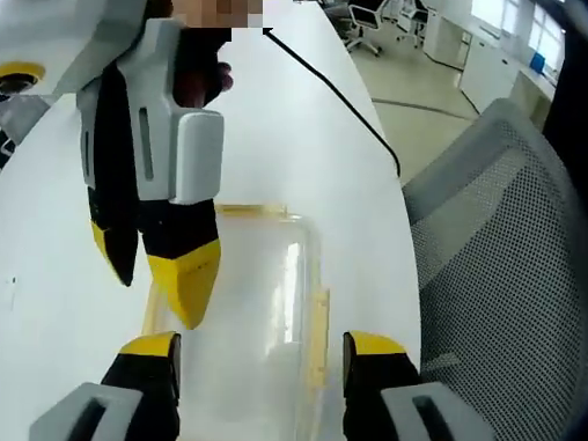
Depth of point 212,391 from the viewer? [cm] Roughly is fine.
17
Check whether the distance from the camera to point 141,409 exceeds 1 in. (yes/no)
Yes
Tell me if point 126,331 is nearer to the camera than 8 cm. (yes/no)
No
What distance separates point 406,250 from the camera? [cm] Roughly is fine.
24
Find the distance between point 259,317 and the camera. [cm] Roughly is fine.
21
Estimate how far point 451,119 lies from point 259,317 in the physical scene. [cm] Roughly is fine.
217
